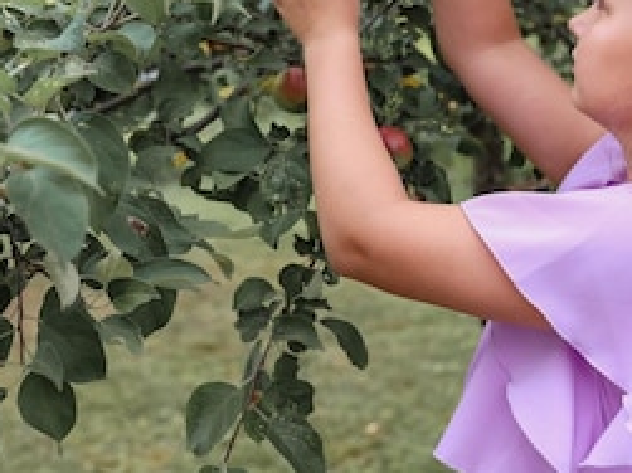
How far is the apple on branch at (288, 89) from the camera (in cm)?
172.0
